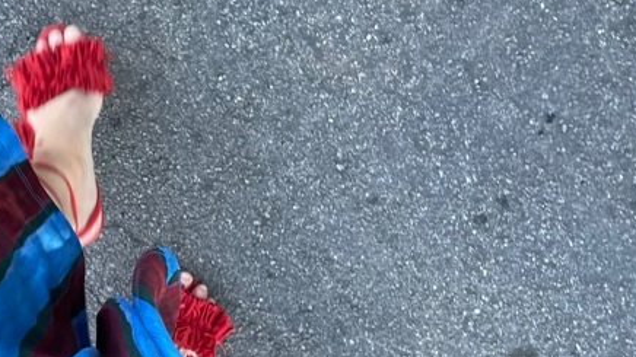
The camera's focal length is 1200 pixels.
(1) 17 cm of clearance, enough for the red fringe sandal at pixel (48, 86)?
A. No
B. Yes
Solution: B. Yes
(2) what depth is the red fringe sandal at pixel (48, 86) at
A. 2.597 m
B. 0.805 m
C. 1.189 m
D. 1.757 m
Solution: C. 1.189 m
